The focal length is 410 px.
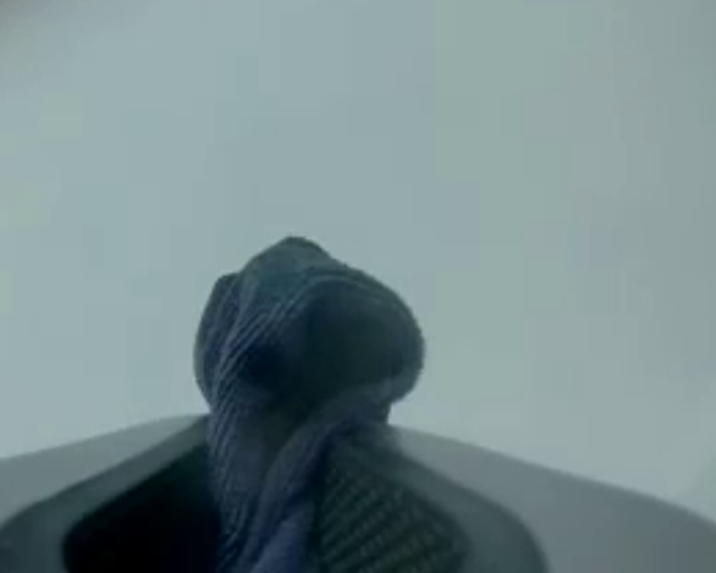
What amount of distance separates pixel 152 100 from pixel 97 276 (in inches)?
14.23

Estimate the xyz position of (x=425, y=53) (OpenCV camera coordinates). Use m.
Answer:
(0.116, -0.354, 0.594)

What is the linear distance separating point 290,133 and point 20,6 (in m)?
1.197

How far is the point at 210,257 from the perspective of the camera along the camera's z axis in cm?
61.6

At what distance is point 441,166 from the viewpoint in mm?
567

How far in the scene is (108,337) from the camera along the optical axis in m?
0.634

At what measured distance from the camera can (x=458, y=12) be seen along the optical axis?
59.3cm

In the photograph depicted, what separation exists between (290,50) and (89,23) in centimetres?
62.7

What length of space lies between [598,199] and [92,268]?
813mm

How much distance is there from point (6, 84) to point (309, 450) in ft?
4.414

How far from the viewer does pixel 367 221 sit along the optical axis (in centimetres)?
57.7

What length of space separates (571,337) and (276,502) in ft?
1.643

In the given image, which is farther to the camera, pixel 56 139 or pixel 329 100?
pixel 56 139

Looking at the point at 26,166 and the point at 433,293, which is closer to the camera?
the point at 433,293

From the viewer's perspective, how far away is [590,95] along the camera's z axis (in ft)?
1.769

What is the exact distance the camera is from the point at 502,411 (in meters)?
0.514

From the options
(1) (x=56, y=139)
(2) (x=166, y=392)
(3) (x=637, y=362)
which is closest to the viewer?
(3) (x=637, y=362)

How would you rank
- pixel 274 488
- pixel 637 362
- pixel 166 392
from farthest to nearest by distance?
pixel 166 392 → pixel 637 362 → pixel 274 488

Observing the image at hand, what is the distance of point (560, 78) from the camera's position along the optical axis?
21.68 inches

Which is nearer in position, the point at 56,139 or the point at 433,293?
the point at 433,293

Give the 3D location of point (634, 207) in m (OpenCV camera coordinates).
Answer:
(0.364, -0.091, 0.512)

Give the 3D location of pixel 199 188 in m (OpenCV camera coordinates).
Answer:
(-0.258, -0.159, 0.637)

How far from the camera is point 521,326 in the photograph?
1.717 ft
